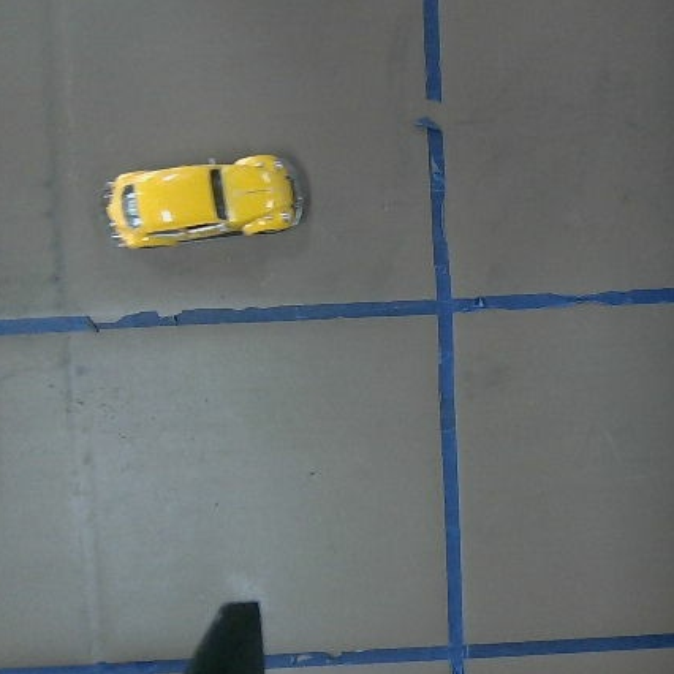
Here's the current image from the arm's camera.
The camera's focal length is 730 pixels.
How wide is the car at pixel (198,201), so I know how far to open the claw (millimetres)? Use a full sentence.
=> The car at pixel (198,201) is roughly 45 mm across.
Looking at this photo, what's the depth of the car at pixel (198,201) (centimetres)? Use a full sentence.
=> The z-distance from the camera to the car at pixel (198,201) is 46.0 cm.
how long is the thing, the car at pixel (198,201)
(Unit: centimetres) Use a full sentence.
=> The physical length of the car at pixel (198,201) comes to roughly 12.5 cm.
